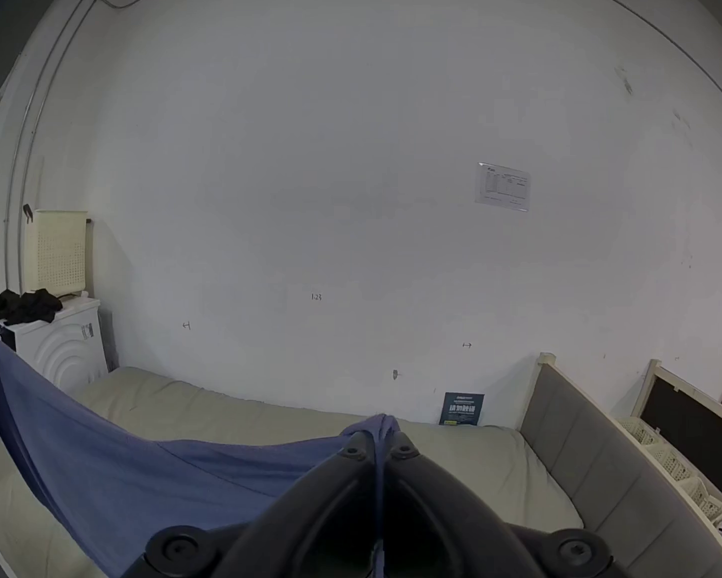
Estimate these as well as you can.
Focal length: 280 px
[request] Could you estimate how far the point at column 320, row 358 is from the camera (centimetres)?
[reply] 112.6 centimetres
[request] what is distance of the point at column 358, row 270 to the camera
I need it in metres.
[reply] 1.064 metres
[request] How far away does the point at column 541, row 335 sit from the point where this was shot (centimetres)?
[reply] 101.6 centimetres
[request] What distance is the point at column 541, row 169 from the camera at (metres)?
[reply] 0.927 metres
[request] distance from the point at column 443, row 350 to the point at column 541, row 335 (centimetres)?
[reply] 43.7 centimetres
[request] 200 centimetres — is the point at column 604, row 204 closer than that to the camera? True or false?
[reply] true
